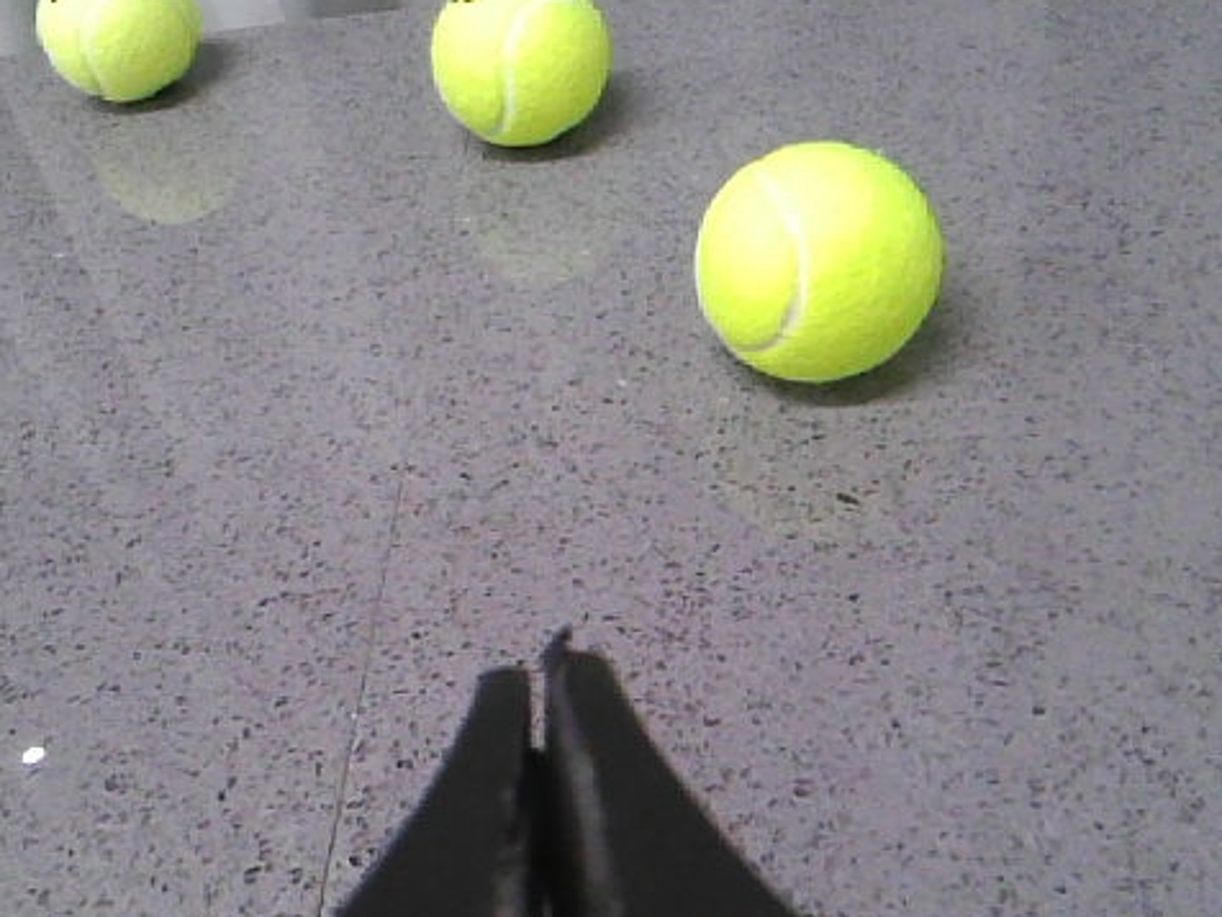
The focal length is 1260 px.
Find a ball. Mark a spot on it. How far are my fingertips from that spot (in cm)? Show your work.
Where the fingertips would meet: at (555, 756), depth: about 11.7 cm
Ball: at (820, 240), depth: about 33.1 cm
Forward = object depth - fingertip depth = 33.1 - 11.7 = 21.4 cm
Right of the fingertips: about 7.5 cm
Down from the fingertips: about -7.6 cm
Straight-line distance = sqrt(forward^2 + right^2 + down^2) = sqrt(21.4^2 + 7.5^2 + (-7.6)^2) = 23.9 cm
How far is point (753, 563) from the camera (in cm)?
31.9
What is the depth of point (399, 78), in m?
0.565
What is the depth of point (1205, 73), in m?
0.468
